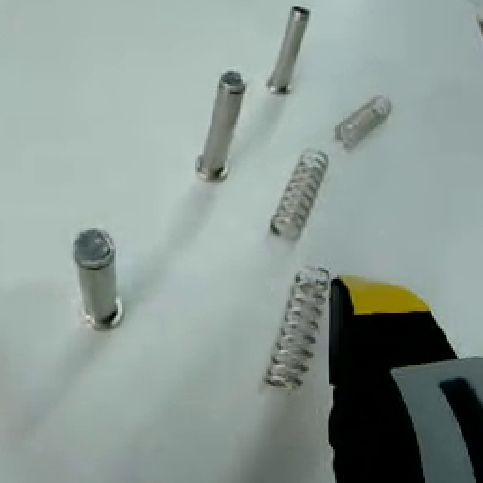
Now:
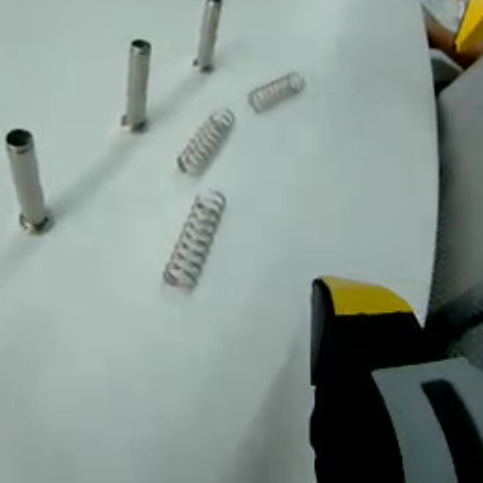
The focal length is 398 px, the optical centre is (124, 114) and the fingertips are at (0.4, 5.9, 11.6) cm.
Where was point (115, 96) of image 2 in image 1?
[178, 121]
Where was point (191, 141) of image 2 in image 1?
[284, 197]
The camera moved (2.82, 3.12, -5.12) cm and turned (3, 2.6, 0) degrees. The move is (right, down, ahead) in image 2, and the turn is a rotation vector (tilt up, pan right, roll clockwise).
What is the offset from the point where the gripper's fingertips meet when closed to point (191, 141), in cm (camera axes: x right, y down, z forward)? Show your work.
Match in image 1: (284, 197)
Lens distortion: too large to triangulate
Depth by eye ≈ 22.7 cm
Right of the camera = (x - centre x) * depth / focal length = (191 - 124) * 22.7 / 398 = 3.8 cm
Down from the camera = (y - centre y) * depth / focal length = (141 - 114) * 22.7 / 398 = 1.5 cm
From the fingertips = (right, down, depth) - fingertips = (3.8, 1.5, 22.7) - (0.4, 5.9, 11.6) = (3.4, -4.4, 11.1) cm
Between the fingers? no
